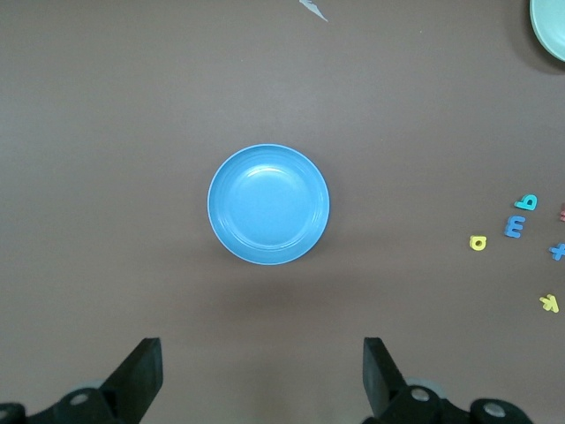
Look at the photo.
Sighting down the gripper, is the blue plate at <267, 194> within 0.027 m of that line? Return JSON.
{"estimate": false}
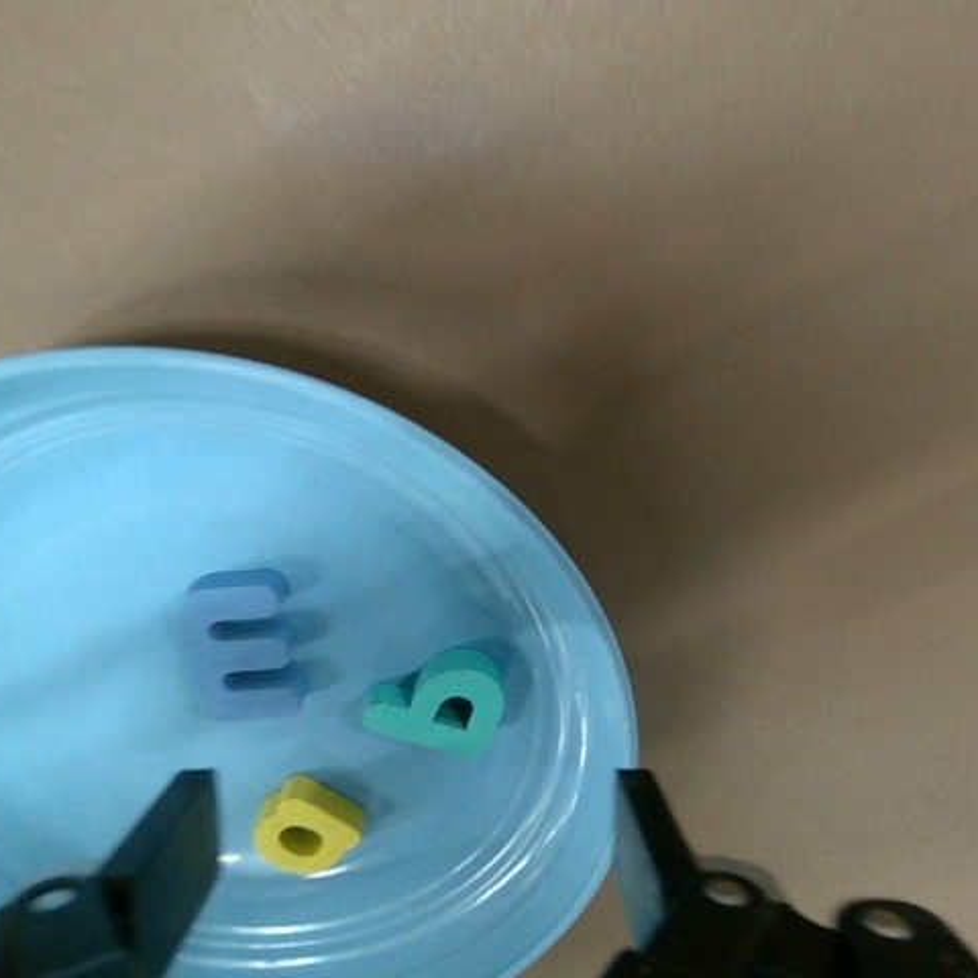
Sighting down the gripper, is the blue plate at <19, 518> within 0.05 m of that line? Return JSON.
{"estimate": false}
